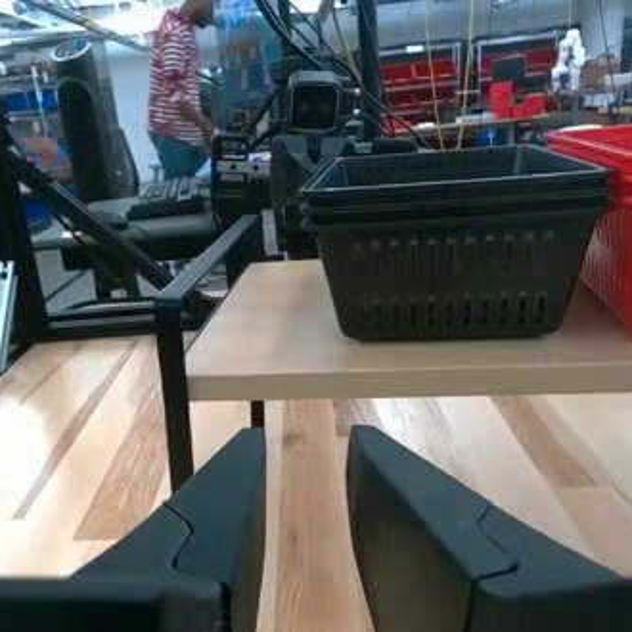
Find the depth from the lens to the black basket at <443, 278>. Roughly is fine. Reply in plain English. The black basket at <443, 278> lies at roughly 0.25 m from the camera.
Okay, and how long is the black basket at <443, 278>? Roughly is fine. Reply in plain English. In real life, the black basket at <443, 278> is about 0.10 m long.
